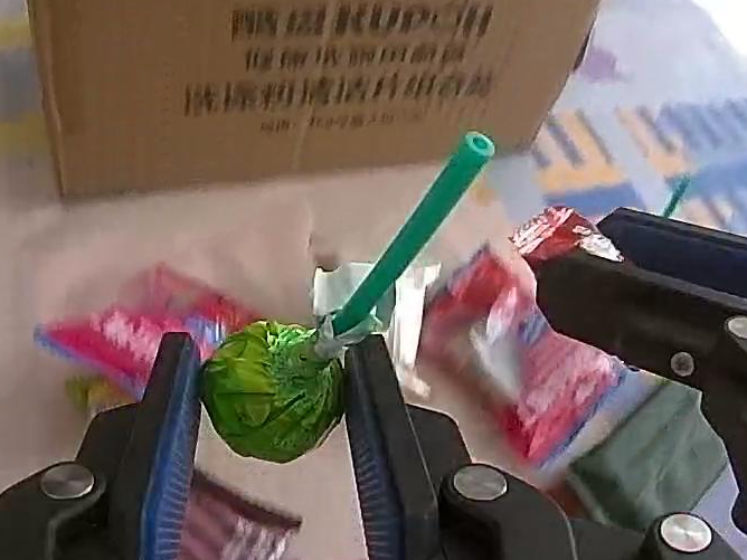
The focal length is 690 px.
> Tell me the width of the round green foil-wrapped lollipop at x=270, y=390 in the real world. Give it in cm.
2.2 centimetres
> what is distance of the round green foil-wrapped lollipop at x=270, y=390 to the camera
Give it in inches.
4.4 inches
